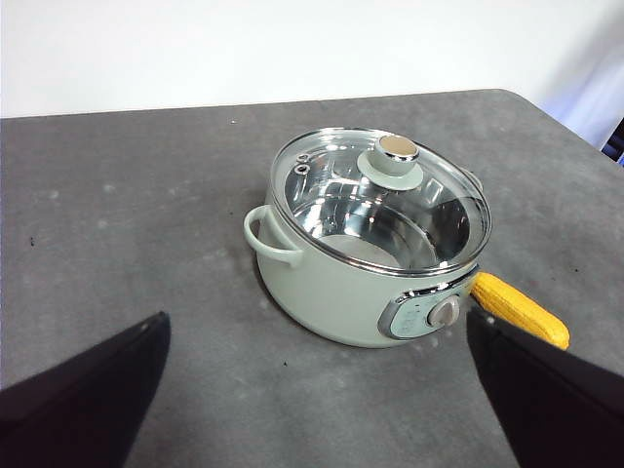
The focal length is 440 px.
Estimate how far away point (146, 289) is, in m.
0.49
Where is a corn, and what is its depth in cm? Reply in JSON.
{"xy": [499, 297], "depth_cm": 53.9}
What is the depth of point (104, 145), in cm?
66.5
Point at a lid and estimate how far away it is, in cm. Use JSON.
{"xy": [427, 221], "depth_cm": 55.5}
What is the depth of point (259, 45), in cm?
77.5
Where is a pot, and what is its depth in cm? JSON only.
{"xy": [375, 226], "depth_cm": 58.6}
